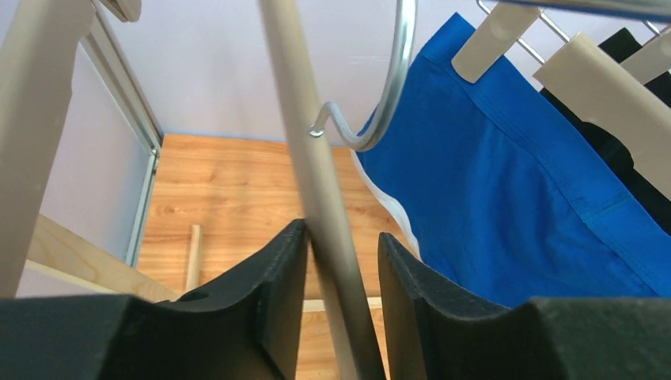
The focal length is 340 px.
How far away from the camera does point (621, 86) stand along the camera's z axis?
0.161m

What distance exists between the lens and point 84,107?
425 millimetres

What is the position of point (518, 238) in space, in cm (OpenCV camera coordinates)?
(13.7, 3.5, 26.3)

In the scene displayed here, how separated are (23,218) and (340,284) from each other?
109 mm

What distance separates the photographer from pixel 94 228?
0.464 m

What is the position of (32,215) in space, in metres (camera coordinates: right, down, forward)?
(-0.105, 0.008, 0.114)

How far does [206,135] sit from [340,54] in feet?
1.044

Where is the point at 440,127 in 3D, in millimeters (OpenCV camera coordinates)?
(72, -48, 248)

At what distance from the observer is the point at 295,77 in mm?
138

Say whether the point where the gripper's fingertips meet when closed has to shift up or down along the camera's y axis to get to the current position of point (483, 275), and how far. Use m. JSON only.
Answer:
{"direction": "down", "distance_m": 0.054}

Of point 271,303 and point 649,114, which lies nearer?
point 271,303

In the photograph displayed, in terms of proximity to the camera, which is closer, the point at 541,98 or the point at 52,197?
the point at 541,98

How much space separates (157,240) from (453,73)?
0.527 m

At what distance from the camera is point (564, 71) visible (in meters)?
0.172

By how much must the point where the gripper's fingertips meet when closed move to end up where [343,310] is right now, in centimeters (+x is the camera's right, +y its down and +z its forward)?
(0.2, 2.4, -2.5)

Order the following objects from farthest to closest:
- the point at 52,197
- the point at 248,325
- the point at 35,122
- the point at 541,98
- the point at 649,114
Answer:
the point at 52,197 > the point at 541,98 > the point at 649,114 > the point at 35,122 > the point at 248,325

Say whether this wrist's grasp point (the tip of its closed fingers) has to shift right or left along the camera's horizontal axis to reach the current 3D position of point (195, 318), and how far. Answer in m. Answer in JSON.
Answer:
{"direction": "left", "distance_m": 0.018}

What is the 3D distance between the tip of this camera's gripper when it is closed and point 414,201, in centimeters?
17.9

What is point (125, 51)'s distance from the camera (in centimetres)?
46.2

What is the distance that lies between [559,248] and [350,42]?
35.9 cm

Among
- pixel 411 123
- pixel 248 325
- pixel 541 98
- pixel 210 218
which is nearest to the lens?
pixel 248 325

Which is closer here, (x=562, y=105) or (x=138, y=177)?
(x=562, y=105)

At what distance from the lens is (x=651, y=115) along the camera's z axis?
160 millimetres

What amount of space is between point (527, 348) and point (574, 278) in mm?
260

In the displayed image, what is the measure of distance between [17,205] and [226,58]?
42.2 cm

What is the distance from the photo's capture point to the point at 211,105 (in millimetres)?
571

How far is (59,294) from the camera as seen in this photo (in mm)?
404
